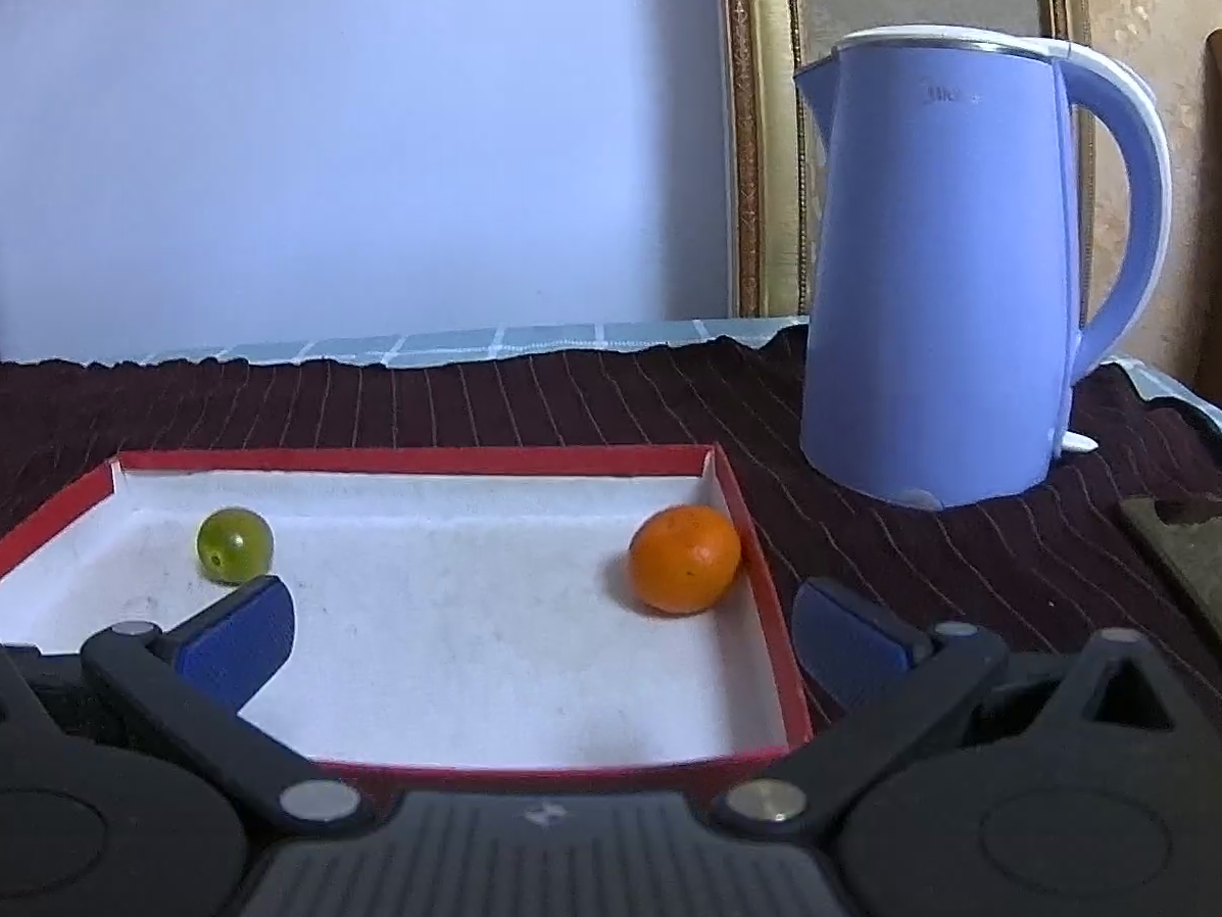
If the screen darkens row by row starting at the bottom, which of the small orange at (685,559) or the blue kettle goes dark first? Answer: The small orange.
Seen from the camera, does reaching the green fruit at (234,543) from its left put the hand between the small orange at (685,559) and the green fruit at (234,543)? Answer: No.
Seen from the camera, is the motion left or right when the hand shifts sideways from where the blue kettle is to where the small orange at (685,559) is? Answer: Left.
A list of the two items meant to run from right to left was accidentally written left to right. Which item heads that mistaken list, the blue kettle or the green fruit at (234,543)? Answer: The green fruit.
